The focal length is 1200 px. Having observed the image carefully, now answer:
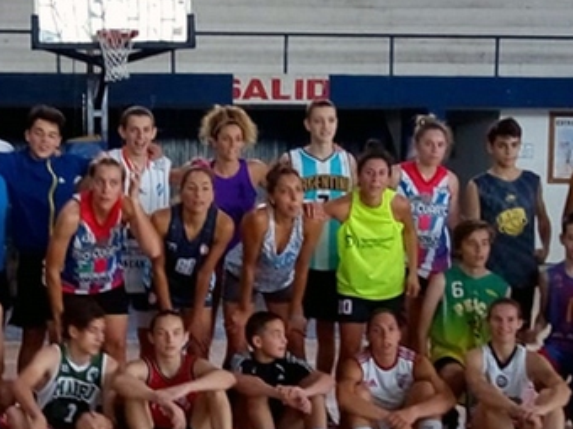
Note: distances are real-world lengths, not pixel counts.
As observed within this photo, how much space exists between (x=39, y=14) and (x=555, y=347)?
21.6ft

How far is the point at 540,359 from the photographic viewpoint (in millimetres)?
5796

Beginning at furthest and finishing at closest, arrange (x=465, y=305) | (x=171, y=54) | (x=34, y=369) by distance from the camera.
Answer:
(x=171, y=54)
(x=465, y=305)
(x=34, y=369)

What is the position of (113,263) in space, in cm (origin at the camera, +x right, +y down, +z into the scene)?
(-84, 24, 582)

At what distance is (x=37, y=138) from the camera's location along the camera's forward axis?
19.5ft

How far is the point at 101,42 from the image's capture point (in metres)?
10.8

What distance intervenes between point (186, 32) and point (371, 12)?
8144 millimetres

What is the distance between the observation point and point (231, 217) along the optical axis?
6.12 metres

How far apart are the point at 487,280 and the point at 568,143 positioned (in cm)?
1272

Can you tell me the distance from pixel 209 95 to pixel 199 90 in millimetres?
152

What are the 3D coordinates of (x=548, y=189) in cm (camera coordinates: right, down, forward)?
(394, -38, 1865)

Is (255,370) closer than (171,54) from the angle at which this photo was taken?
Yes

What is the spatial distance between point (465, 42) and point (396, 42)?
3.50 ft

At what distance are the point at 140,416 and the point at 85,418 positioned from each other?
247 mm

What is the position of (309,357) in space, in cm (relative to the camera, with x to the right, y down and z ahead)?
(17, 106, 899)

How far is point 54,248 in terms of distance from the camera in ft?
18.4

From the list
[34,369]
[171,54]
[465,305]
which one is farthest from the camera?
[171,54]

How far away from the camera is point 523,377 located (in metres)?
5.81

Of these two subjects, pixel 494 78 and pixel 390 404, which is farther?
pixel 494 78

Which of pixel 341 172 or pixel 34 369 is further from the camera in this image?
pixel 341 172

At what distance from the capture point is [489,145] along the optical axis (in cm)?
658

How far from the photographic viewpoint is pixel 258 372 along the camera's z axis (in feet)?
18.5

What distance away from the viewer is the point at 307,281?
6.28 meters
